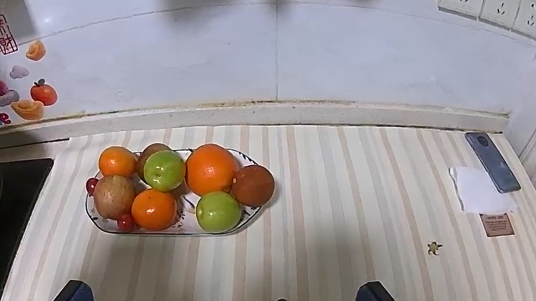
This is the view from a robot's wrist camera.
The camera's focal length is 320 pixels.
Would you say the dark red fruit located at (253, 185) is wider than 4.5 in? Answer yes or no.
no
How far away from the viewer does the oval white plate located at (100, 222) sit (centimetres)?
The oval white plate located at (100, 222) sits about 45.3 cm away.
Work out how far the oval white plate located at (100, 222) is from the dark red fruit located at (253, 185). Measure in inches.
Approximately 9.1 in.
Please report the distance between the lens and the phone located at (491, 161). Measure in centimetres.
47.3 cm from the camera.
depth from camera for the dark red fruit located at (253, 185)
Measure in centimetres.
Estimated at 40.8 cm.
